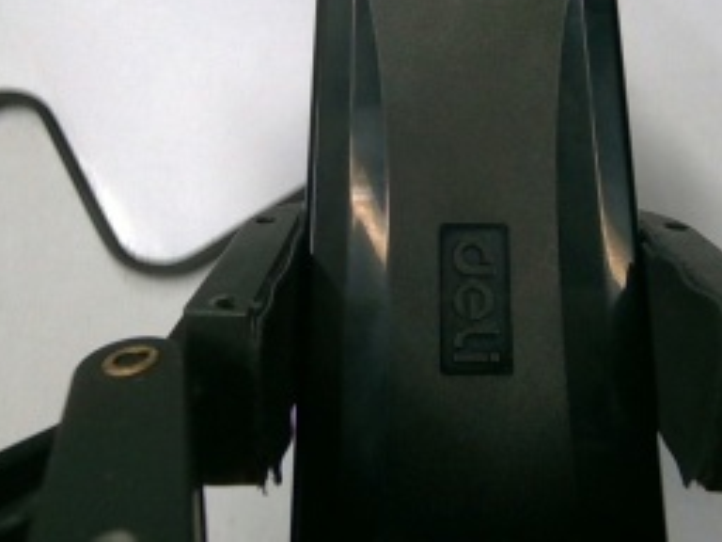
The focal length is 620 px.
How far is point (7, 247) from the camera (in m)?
0.17
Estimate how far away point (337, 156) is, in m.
0.08
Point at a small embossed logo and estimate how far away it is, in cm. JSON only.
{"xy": [478, 323], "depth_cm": 7.5}
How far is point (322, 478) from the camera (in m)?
0.07
